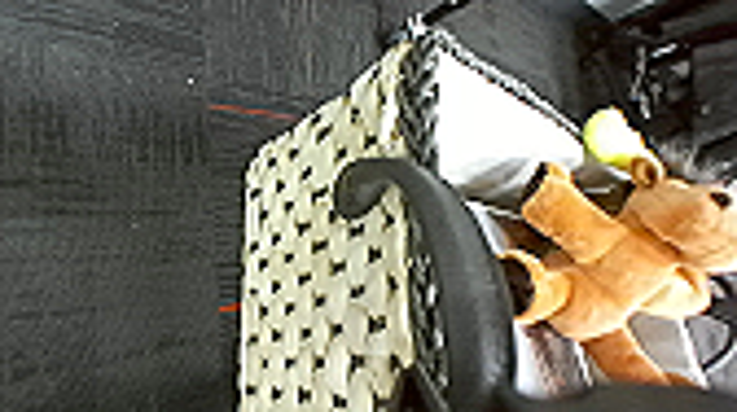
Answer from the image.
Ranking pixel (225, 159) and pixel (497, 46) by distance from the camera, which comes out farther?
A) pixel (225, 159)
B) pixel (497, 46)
B
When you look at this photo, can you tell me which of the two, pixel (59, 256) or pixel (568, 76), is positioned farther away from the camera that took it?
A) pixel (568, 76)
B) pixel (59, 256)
A
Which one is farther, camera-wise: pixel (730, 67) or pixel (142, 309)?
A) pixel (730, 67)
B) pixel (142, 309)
A
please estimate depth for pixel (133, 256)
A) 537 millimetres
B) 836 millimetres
A
